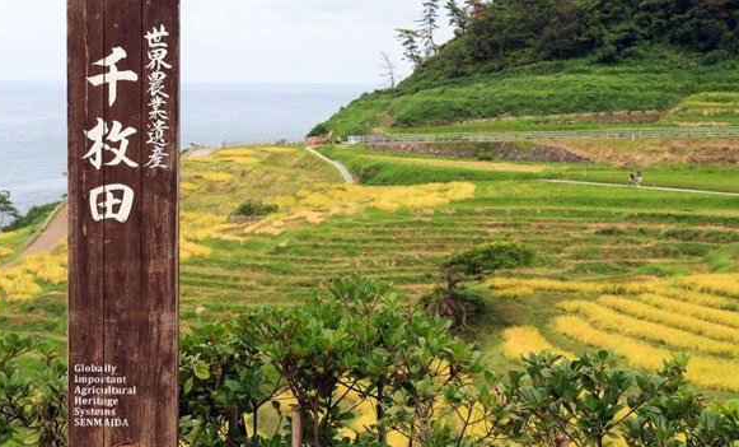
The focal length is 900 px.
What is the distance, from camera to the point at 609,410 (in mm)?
3472

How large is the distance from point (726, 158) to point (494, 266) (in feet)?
55.5

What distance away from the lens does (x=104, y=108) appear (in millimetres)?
3676

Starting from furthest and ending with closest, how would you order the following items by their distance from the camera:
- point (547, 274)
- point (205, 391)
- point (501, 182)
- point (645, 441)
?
point (501, 182) → point (547, 274) → point (205, 391) → point (645, 441)

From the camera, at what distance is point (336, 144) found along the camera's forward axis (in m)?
48.9

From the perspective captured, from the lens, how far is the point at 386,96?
63.9 metres

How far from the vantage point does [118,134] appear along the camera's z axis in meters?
3.67

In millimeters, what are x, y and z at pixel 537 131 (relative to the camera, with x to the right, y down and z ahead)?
(7550, -4102, 41437)

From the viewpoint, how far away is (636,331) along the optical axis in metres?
16.1

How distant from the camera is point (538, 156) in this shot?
38023mm

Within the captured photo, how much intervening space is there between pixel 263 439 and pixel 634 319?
14.0m

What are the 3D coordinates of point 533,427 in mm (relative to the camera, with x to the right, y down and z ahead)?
(667, 830, 3656)

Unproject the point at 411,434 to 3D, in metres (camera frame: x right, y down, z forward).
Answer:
(0.17, 0.86, 3.62)

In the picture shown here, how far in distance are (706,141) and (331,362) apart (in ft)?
110

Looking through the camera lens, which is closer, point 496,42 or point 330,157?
point 330,157

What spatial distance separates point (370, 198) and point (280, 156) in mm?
16042

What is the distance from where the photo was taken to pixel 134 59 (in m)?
3.68

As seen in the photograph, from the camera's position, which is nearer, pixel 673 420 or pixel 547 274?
pixel 673 420

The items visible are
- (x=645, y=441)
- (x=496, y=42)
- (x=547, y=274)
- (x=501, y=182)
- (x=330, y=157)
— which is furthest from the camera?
(x=496, y=42)

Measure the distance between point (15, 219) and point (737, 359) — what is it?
44.7 metres

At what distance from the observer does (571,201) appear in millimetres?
27474

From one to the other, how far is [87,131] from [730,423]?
274cm

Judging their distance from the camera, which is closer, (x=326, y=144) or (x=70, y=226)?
(x=70, y=226)
